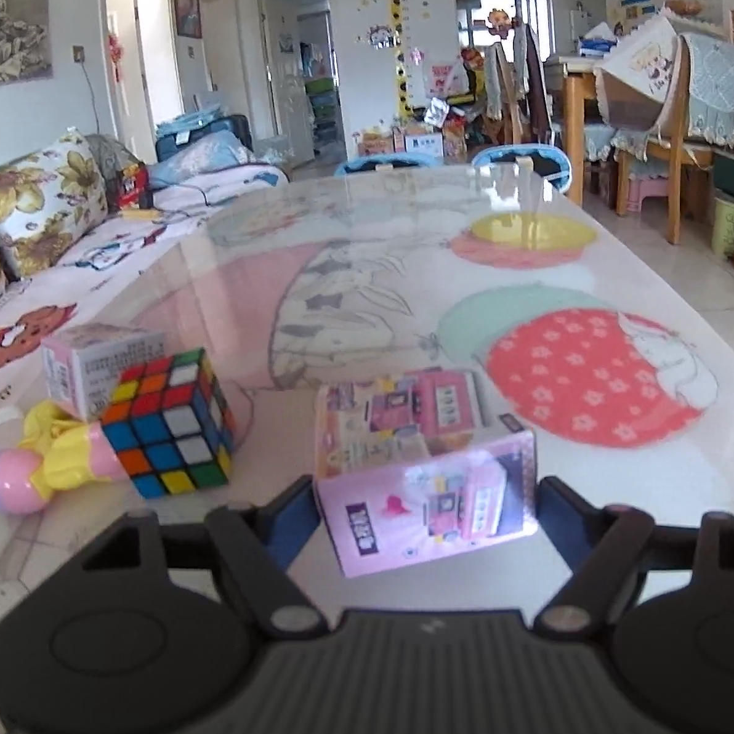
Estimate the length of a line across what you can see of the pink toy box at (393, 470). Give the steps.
Actual span ~ 5.6 cm
Edges: (316, 486), (534, 442)
Apparent span = sqrt((534 - 316)**2 + (486 - 442)**2) = 222 px
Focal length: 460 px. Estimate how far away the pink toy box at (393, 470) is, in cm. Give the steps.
Depth = focal length * actual span / apparent span = 460 * 5.6 / 222 = 11.6 cm
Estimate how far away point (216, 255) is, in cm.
47.8
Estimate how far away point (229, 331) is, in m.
0.317
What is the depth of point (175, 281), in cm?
42.8
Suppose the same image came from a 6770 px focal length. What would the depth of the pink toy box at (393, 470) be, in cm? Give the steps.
Depth = focal length * actual span / apparent span = 6770 * 5.6 / 222 = 170.8 cm
